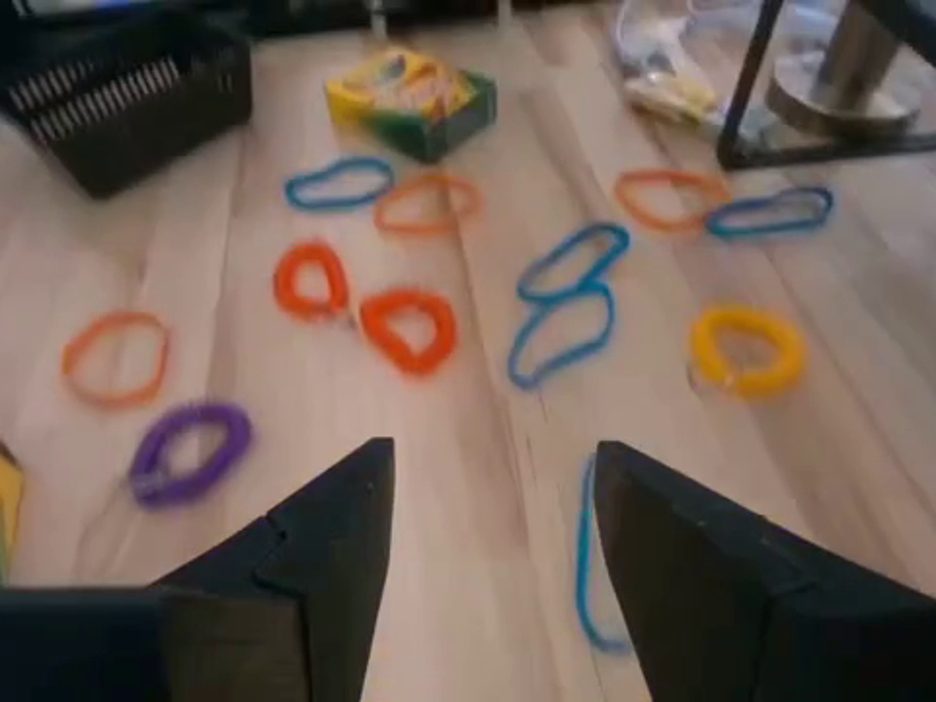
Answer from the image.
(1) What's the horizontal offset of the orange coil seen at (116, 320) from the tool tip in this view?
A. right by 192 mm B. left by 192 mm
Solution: B. left by 192 mm
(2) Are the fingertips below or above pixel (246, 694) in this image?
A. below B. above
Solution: B. above
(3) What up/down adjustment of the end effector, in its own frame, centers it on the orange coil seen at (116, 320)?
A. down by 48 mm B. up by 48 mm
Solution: A. down by 48 mm
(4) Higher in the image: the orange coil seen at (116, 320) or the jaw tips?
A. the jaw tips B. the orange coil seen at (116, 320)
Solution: B. the orange coil seen at (116, 320)
